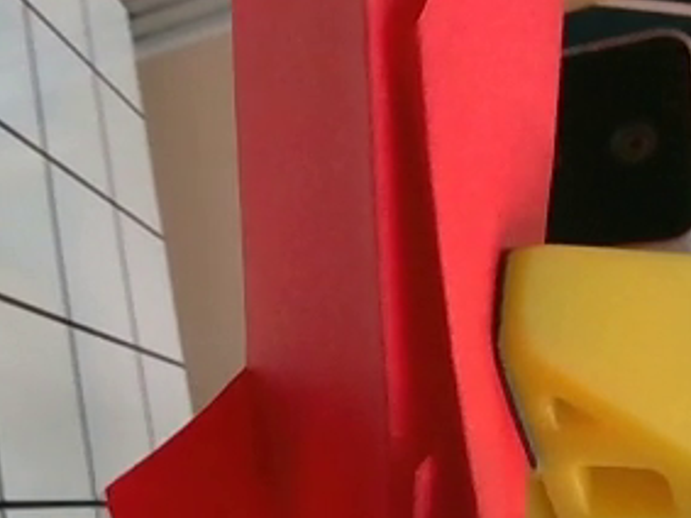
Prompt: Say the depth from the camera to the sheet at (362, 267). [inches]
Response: 4.3 inches

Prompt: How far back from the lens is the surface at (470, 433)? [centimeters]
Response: 10.8 centimeters

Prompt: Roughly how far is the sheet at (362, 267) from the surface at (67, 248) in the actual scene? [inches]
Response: 18.2 inches

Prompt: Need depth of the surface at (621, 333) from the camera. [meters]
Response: 0.119 meters

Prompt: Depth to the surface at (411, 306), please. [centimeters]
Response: 10.6 centimeters

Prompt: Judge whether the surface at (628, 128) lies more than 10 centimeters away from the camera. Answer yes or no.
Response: yes

